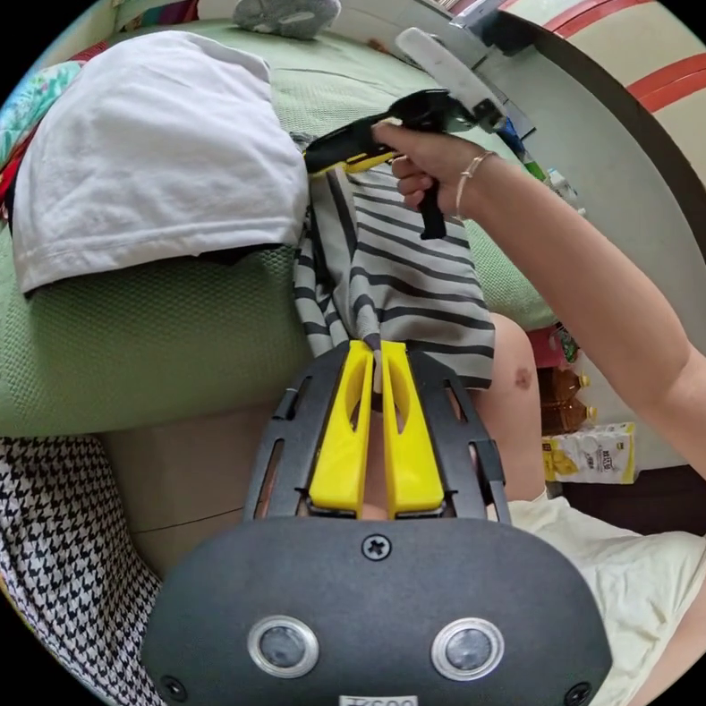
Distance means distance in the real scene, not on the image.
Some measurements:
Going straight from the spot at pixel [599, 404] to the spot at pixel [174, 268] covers 1792 millimeters.
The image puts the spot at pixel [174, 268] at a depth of 238 millimeters.
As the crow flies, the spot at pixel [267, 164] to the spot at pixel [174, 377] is 250 millimeters.
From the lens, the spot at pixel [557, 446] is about 1122 millimeters away.
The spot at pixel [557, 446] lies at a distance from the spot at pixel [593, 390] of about 400 millimeters.
